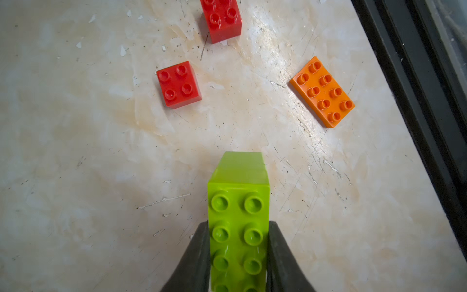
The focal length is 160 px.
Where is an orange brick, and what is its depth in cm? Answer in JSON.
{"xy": [313, 82], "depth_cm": 16.3}
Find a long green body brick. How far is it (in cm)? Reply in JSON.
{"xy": [239, 189], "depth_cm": 7.8}
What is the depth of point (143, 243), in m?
0.174
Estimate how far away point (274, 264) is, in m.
0.068
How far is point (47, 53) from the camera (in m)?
0.164
